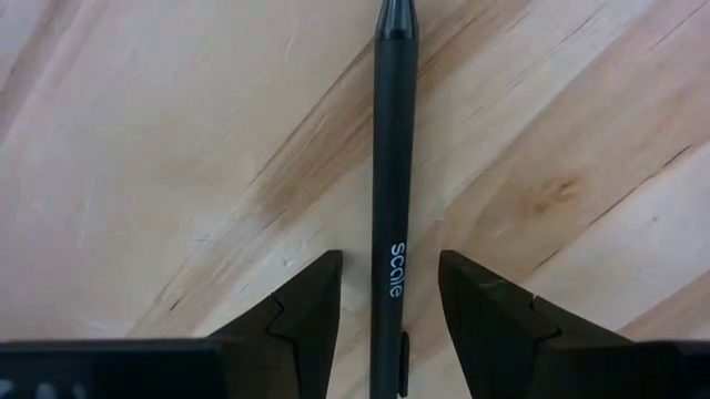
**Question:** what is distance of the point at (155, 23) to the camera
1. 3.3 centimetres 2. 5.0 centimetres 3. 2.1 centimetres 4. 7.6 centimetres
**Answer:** 4

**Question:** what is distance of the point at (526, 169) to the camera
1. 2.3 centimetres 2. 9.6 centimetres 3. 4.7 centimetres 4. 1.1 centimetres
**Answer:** 2

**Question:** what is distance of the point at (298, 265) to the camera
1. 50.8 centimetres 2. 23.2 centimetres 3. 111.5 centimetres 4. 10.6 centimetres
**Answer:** 4

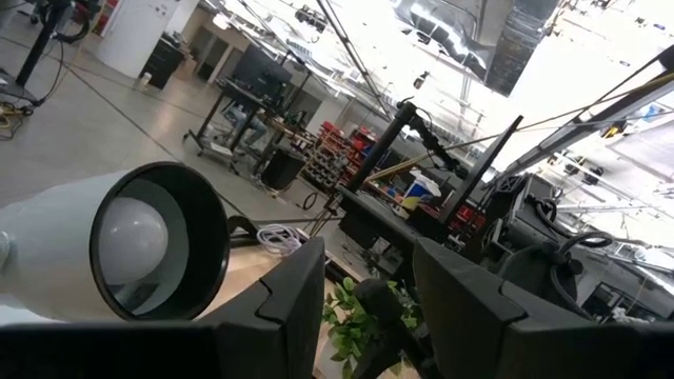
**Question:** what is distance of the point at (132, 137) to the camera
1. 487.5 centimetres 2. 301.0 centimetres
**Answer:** 2

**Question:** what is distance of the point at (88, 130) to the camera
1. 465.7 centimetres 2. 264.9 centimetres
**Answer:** 2

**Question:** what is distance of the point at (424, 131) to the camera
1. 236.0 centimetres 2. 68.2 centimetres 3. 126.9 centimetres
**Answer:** 3

